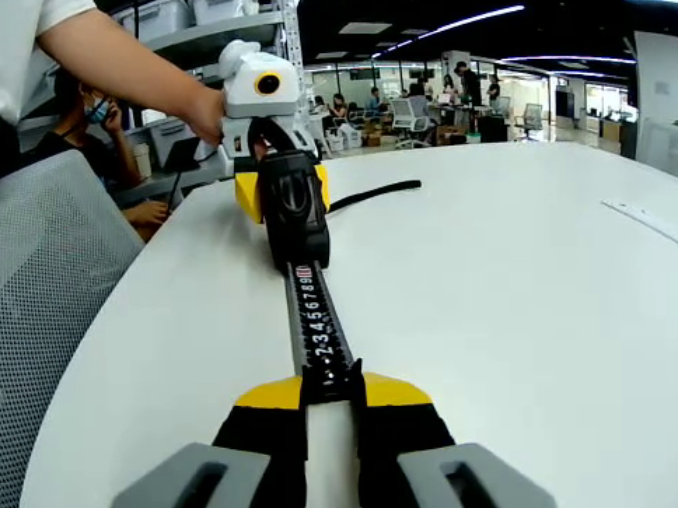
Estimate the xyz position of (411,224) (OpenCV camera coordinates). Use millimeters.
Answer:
(69, -28, 277)

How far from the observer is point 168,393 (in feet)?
0.410

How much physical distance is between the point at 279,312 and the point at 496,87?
626.2 cm

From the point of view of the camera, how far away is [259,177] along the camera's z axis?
0.748 ft

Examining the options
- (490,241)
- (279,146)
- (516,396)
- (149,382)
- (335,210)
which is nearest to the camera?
(516,396)

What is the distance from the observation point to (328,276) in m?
0.215

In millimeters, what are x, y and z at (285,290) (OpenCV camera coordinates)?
(-38, 26, 205)

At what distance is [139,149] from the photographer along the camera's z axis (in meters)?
1.024

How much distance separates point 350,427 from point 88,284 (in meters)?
0.277

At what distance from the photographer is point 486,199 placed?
1.039 feet

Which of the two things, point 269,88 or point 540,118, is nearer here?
point 269,88

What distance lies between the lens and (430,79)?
5133mm

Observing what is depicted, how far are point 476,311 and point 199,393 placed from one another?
0.160 metres

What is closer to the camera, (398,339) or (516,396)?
(516,396)

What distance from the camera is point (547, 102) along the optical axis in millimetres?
4432

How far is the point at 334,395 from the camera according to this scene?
0.112m

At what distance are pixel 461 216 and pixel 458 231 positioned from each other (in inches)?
1.49
